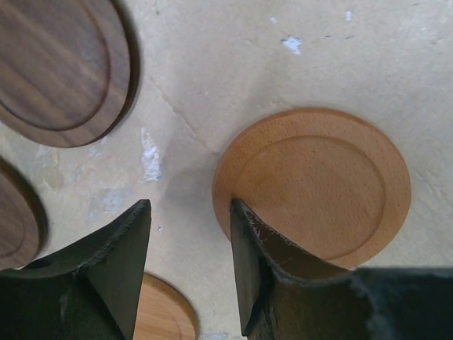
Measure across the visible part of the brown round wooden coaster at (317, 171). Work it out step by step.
Actual size ≈ 8.7 cm
Edges: (222, 159), (409, 206)
Size in the image = sqrt((409 - 222)^2 + (206 - 159)^2) = 193 px
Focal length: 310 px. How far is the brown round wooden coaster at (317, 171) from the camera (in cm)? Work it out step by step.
Distance = focal length * actual size / size in the image = 310 * 8.7 / 193 = 14.0 cm
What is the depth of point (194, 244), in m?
0.174
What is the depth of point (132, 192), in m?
0.167
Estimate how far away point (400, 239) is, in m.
0.149
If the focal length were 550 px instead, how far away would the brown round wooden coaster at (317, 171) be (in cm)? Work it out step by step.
Distance = focal length * actual size / size in the image = 550 * 8.7 / 193 = 24.8 cm
